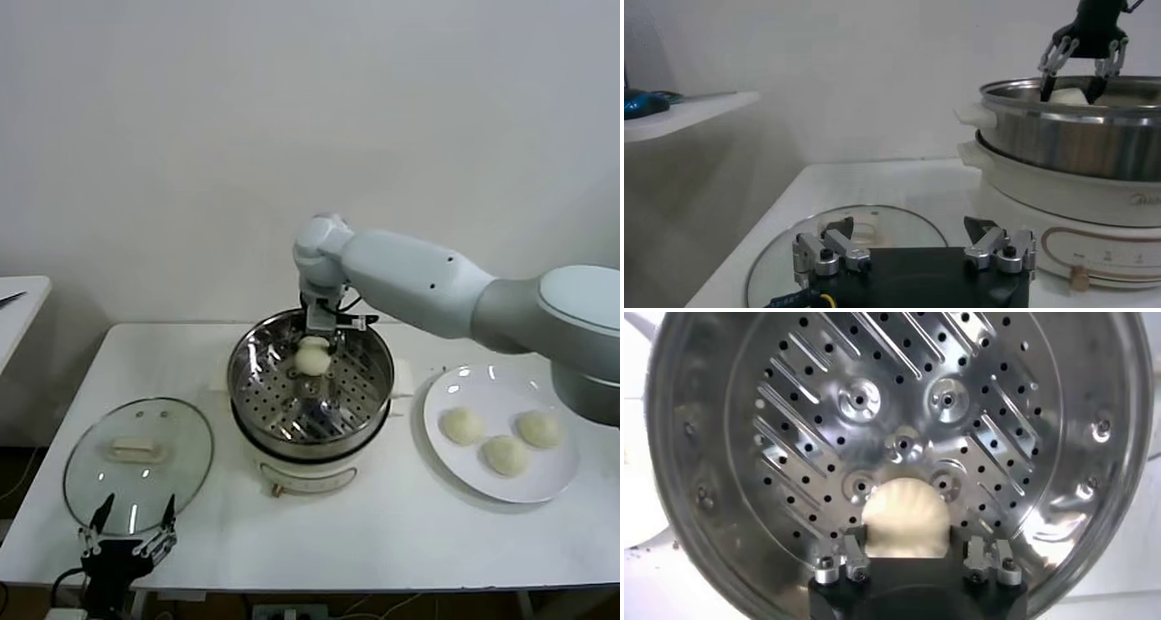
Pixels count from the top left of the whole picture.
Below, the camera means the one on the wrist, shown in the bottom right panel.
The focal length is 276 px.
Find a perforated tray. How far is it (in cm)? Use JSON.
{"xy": [900, 421], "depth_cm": 22.6}
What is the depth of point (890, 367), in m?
0.21
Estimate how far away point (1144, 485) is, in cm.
43.8
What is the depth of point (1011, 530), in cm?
26.1
